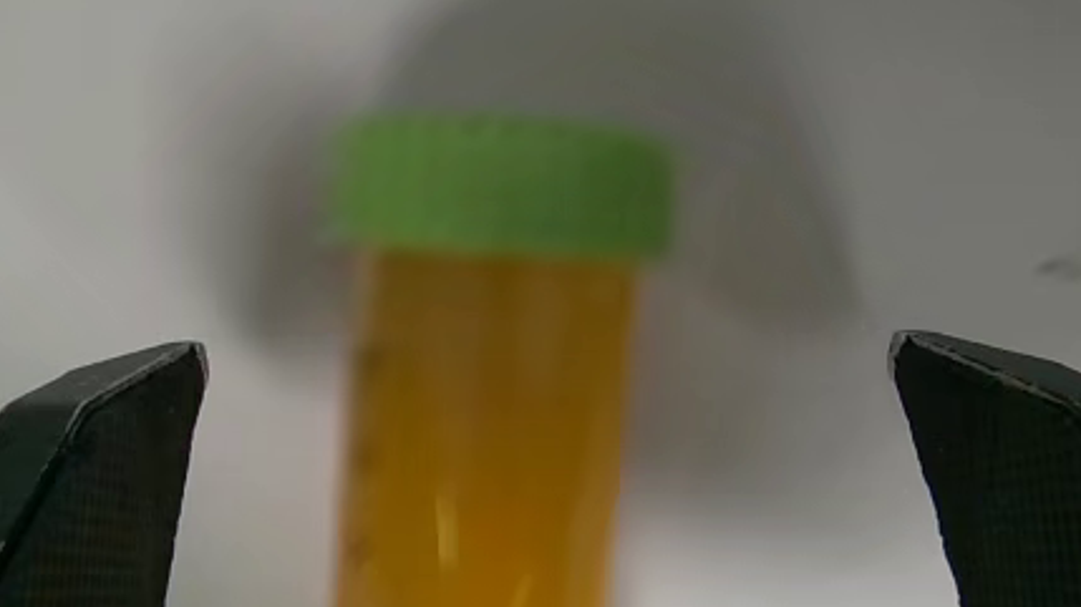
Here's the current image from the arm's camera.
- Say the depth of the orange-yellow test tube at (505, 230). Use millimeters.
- About 94 mm from the camera.
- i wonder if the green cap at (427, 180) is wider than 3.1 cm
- No.
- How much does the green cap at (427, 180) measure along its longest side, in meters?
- Probably 0.036 m.
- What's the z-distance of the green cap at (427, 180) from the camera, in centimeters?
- 9.5 cm or so.
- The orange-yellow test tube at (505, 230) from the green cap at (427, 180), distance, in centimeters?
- Close to 0.9 cm.
